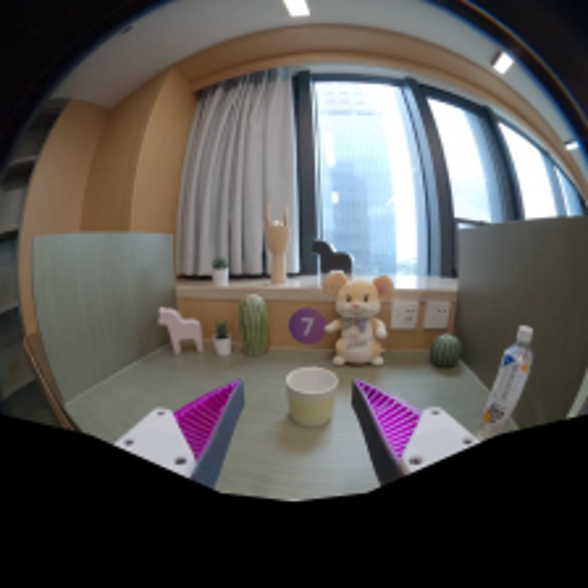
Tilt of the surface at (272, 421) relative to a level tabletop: 0°
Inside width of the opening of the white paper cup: 3.5 in
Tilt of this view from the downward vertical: 80°
